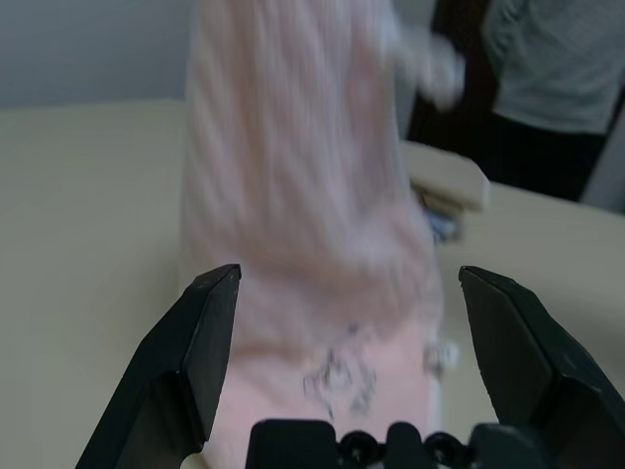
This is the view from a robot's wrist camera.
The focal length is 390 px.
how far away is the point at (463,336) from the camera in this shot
33 cm.

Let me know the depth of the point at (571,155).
120 cm.

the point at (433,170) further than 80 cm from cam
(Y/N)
N.

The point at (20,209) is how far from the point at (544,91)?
130 cm.

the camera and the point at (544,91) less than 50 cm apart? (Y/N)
N.

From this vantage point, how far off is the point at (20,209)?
44 cm.

